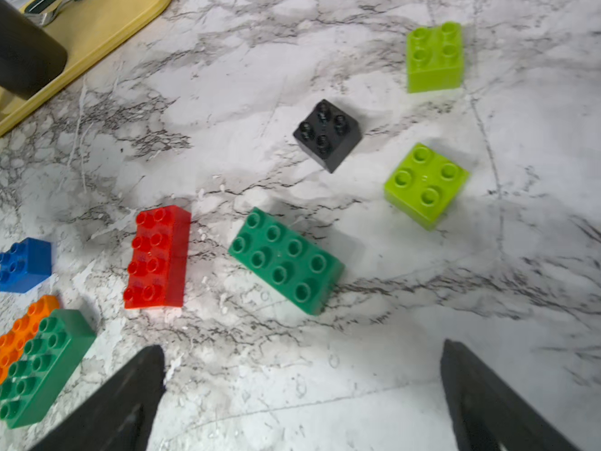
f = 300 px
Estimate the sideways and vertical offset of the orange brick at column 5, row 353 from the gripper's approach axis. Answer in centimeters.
23 cm to the left / 12 cm down
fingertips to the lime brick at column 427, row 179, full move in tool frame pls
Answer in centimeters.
7 cm to the right / 2 cm up / 9 cm forward
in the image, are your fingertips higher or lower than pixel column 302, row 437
higher
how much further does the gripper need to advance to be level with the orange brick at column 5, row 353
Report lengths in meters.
roughly 0.10 m
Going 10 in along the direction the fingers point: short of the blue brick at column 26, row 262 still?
no
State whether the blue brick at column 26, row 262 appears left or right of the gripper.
left
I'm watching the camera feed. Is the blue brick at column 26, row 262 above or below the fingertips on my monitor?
above
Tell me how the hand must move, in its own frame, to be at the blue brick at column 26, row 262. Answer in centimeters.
23 cm to the left / 7 cm down / 14 cm forward
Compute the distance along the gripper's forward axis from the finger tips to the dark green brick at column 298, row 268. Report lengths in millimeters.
roughly 72 mm
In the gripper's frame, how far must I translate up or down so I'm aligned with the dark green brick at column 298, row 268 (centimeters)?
2 cm down
